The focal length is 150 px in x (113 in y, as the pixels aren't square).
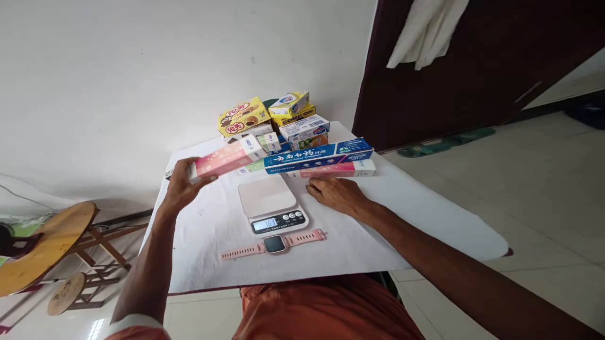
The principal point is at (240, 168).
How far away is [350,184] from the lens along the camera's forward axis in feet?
1.022

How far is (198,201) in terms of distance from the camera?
50.3 cm

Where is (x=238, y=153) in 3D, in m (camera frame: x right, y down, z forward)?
(-0.004, -0.038, 0.294)

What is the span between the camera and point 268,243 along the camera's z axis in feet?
1.049

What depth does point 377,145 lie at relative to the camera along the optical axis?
3.397 ft

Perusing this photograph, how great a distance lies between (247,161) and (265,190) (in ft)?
0.450

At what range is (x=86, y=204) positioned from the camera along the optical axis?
109.5 cm

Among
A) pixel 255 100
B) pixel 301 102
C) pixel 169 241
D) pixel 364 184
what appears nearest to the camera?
pixel 169 241

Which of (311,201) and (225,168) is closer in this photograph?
(225,168)

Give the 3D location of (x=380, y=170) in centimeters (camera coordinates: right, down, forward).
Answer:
(33.0, 0.5, 35.8)

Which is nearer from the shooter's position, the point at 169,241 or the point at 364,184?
the point at 169,241

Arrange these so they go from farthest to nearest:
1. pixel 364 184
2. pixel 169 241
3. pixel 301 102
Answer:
pixel 301 102, pixel 364 184, pixel 169 241

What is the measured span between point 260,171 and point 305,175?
134 millimetres

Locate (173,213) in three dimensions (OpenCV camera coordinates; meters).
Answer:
(-0.127, 0.112, 0.288)

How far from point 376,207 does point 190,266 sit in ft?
1.400

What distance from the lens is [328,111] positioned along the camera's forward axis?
29.02 inches

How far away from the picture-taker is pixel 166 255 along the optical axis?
0.286 metres

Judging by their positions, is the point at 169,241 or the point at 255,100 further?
the point at 255,100

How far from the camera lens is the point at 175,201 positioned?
0.941 ft

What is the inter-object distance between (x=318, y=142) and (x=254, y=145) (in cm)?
21.5

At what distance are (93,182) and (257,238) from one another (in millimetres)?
1463

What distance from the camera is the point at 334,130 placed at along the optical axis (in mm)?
508

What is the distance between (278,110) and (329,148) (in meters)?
0.173
